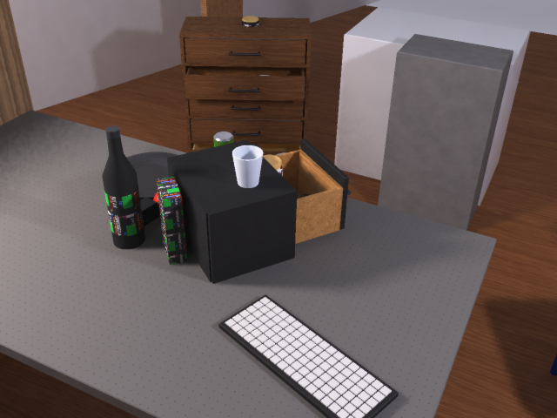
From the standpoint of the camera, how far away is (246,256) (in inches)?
55.34

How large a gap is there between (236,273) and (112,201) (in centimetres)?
32.3

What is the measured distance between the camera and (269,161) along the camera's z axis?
1.535 m

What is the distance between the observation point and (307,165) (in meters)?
1.596

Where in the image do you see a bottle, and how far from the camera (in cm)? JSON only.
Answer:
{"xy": [122, 195], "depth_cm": 141.2}

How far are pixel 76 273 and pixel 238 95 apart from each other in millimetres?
1800

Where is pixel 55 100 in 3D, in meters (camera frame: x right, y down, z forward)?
(-1.424, -0.691, 4.020)

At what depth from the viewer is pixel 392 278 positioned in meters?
1.426

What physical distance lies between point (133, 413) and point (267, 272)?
1.446 feet

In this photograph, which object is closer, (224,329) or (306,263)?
(224,329)

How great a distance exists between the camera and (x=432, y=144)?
9.122ft

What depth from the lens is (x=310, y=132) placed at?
3.765 m

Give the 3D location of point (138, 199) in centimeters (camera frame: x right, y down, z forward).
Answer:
(-32.3, -2.1, 145.6)

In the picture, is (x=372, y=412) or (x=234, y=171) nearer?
(x=372, y=412)

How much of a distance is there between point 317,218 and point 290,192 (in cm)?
14.7

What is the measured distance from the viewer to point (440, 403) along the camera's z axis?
7.072 ft

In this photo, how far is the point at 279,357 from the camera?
3.970ft

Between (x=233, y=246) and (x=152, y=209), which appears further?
(x=152, y=209)

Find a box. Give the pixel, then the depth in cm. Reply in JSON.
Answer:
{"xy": [172, 219], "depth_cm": 138.7}
